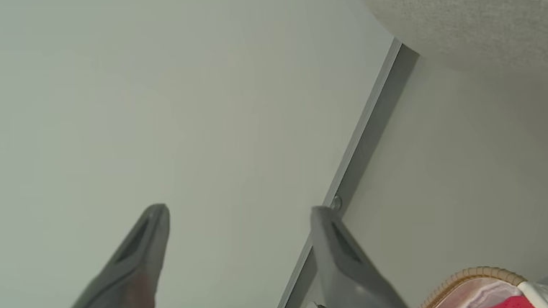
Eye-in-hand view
the spot at pixel 390,306 depth estimate	74 mm
the spot at pixel 150,55 camera depth	573 mm
lens-to-spot at pixel 445,296 distance	399 mm
the spot at pixel 518,19 depth	202 mm
